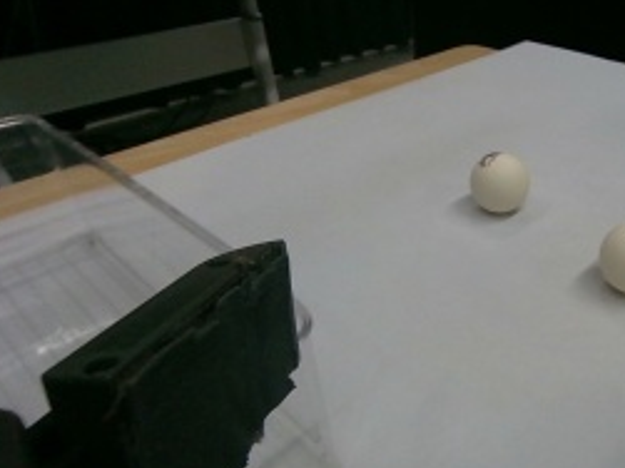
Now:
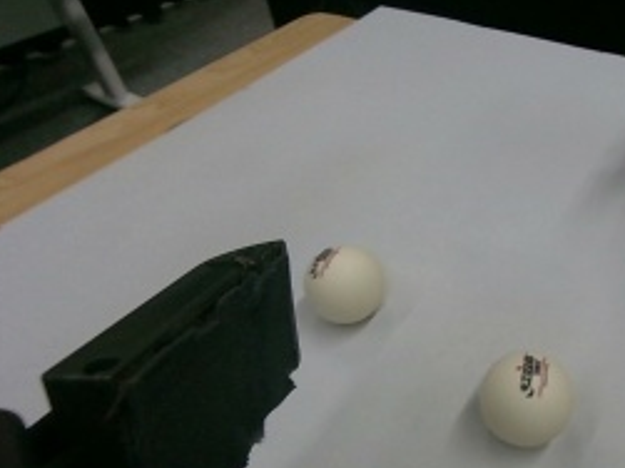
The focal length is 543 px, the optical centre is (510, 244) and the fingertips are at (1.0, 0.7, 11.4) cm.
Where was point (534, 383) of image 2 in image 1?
out of view
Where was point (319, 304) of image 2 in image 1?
[480, 193]
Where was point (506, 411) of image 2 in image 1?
[622, 254]
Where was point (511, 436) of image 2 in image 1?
[623, 282]
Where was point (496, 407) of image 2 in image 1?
[613, 252]
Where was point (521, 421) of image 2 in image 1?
out of view
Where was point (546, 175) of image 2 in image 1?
out of view
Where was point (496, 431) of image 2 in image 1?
[611, 280]
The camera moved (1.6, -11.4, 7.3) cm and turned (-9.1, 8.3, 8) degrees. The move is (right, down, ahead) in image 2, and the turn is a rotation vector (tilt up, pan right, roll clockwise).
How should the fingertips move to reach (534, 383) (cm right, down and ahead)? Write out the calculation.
Same point in image 1: out of view, so can't triangulate
Depth by eye ≈ 21.6 cm
Right of the camera = (x - centre x) · depth / focal length = (534 - 510) · 21.6 / 543 = 1.0 cm
Down from the camera = (y - centre y) · depth / focal length = (383 - 244) · 21.6 / 543 = 5.5 cm
From the fingertips = (right, down, depth) - fingertips = (1.0, 5.5, 21.6) - (1.0, 0.7, 11.4) = (0.0, 4.8, 10.2) cm
Is that point where the fingertips would close? no
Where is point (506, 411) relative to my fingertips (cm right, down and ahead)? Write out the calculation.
Same point in image 1: (622, 254)
Lens distortion: small
With the camera's turn undone = (622, 254) rotated by (9.1, -8.3, -8) degrees = (537, 158)
Shift in y = 158 - 411 = -253 px
Pixels from centre = 158 - 244 = -86 px
Depth = (focal length · move down - pixels from centre · move ahead) / shift = (543 · (-11.4) - (-86) · 7.3) / (-253) = (-6190.2 - (-627.8)) / (-253) = -5562.4 / (-253) = 22.0 cm
Right of the camera = (x - centre x) · depth / focal length = (506 - 510) · 22.0 / 543 = -0.2 cm
Down from the camera = (y - centre y) · depth / focal length = (411 - 244) · 22.0 / 543 = 6.8 cm
From the fingertips = (right, down, depth) - fingertips = (-0.2, 6.8, 22.0) - (1.0, 0.7, 11.4) = (-1.2, 6.1, 10.6) cm
Is that point where the fingertips would close? no
